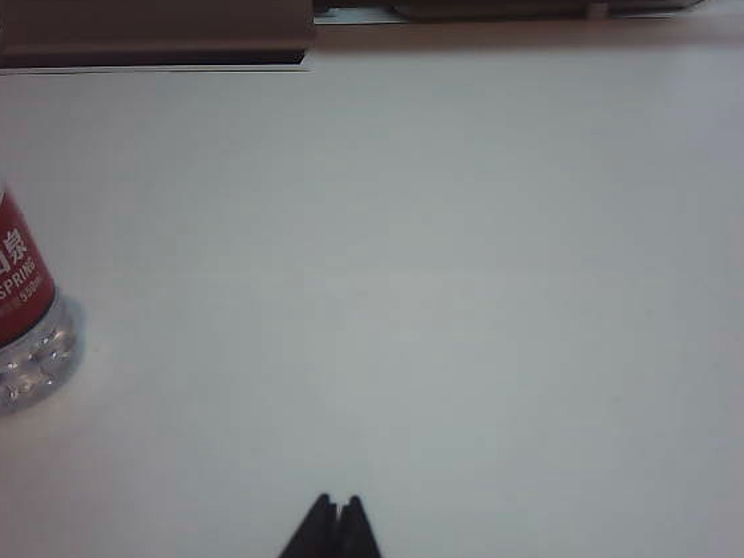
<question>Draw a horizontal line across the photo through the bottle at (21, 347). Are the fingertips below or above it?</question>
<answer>below</answer>
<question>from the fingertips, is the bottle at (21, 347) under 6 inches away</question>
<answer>no</answer>
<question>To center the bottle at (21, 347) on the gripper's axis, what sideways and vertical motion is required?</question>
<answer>5.9 inches to the left / 2.8 inches down</answer>
